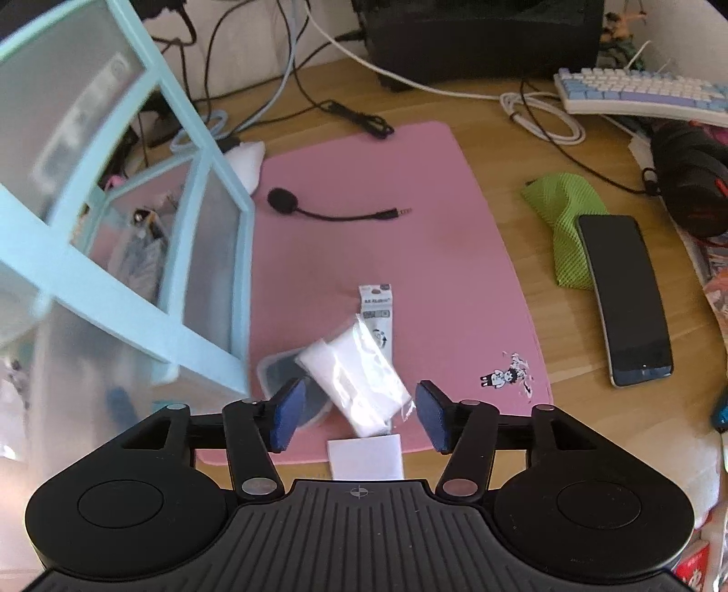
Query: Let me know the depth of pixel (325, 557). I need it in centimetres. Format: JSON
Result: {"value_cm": 4.0}
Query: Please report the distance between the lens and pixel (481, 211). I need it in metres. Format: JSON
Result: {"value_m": 0.283}
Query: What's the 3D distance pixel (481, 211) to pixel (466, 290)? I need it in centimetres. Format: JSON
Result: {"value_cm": 8.2}
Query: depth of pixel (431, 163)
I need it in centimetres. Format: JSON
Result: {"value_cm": 31.9}
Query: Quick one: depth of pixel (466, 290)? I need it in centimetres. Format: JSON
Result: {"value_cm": 25.4}
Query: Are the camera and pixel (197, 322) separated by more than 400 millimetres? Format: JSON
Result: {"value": false}
